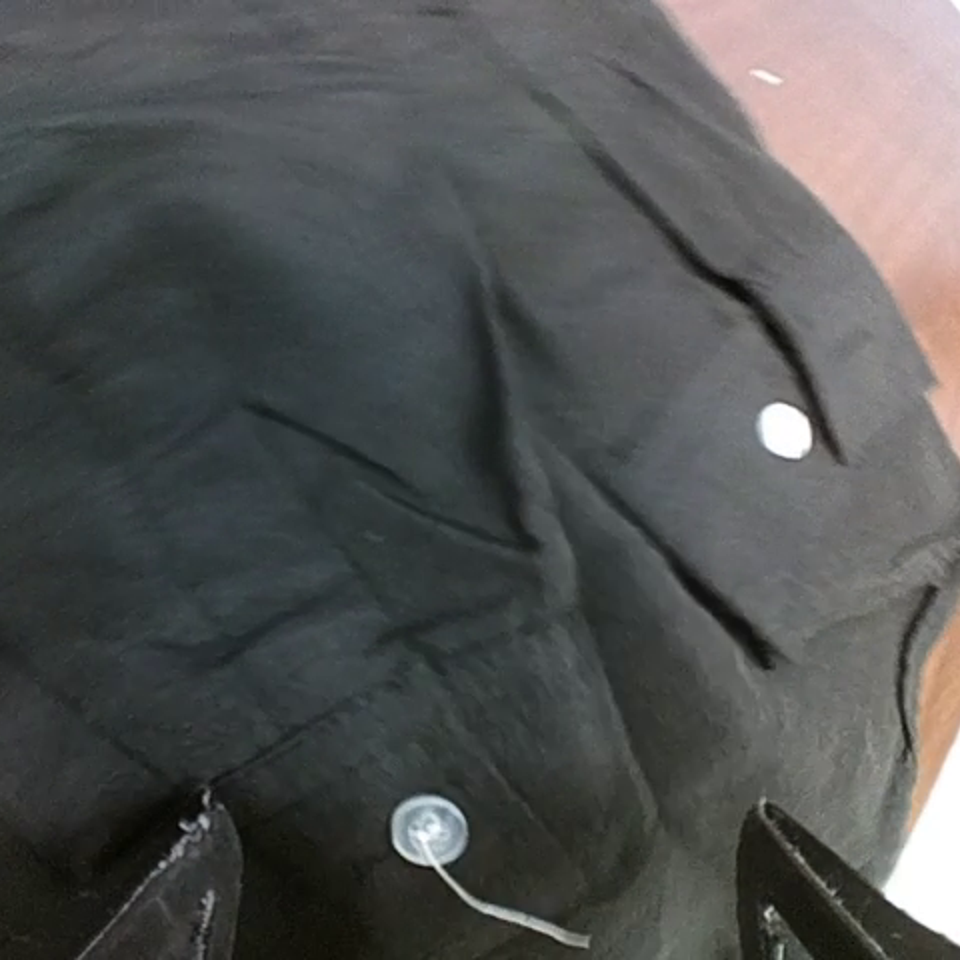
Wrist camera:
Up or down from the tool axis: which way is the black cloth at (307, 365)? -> up
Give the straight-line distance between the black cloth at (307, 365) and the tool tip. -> 83mm
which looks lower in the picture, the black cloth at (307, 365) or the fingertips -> the fingertips
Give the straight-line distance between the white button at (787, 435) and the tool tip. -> 112mm
